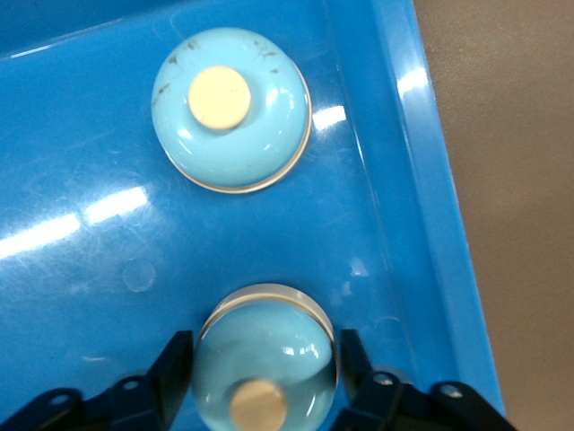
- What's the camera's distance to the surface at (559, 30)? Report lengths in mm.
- About 153 mm from the camera.
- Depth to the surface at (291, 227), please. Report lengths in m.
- 0.157 m from the camera.
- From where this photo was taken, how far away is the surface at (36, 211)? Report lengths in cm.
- 15.4 cm or so.
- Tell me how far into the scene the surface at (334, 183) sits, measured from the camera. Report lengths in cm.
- Somewhere near 15.4 cm.
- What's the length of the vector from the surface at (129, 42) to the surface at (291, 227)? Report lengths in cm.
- It comes to 10.6 cm.
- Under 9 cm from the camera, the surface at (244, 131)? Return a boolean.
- False
